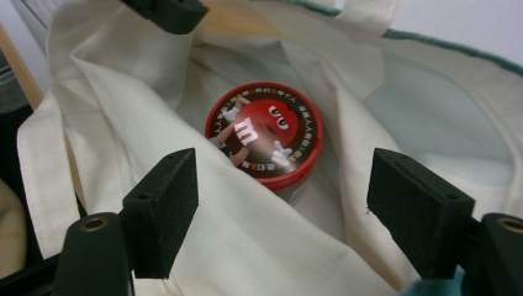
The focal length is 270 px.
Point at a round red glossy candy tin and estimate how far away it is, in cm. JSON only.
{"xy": [264, 127], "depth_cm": 14.3}
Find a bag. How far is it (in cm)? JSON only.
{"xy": [411, 98], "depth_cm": 24.3}
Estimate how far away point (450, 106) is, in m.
0.24
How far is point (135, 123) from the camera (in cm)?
14.5
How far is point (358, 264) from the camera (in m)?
0.10
